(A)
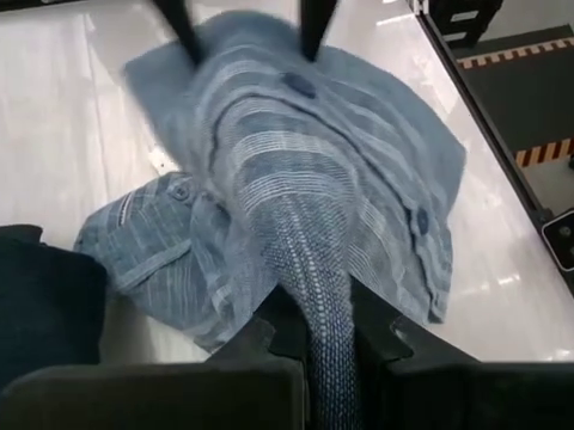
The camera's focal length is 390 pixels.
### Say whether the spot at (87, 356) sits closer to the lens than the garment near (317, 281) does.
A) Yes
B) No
B) No

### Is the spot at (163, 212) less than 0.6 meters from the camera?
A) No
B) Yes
B) Yes

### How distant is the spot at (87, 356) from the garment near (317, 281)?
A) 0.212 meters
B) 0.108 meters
A) 0.212 meters

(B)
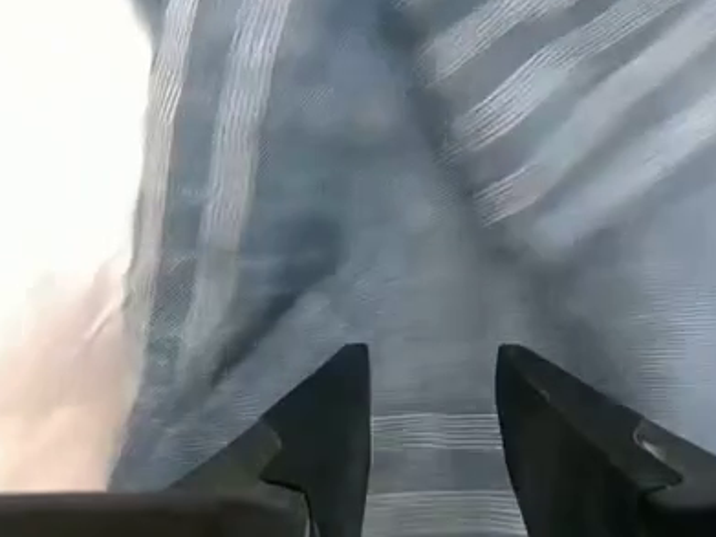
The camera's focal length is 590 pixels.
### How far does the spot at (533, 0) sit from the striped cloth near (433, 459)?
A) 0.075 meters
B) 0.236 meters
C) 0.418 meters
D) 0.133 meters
D) 0.133 meters

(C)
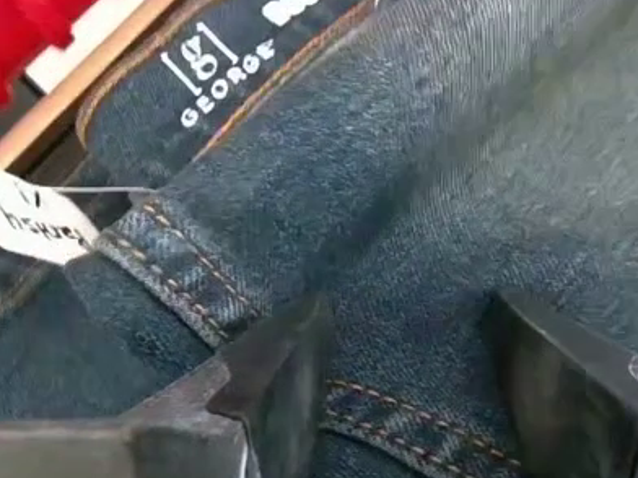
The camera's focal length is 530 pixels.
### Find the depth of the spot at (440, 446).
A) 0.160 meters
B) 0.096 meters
B) 0.096 meters

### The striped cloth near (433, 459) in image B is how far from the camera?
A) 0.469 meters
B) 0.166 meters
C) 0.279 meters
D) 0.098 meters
B) 0.166 meters

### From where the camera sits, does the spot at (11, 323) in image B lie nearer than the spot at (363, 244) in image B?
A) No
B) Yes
B) Yes

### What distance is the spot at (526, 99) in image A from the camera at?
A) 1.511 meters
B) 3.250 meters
A) 1.511 meters

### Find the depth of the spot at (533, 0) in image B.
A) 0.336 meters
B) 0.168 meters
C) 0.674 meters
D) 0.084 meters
B) 0.168 meters

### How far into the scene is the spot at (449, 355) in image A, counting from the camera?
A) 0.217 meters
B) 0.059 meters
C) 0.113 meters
B) 0.059 meters

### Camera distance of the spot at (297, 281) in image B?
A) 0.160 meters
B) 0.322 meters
A) 0.160 meters

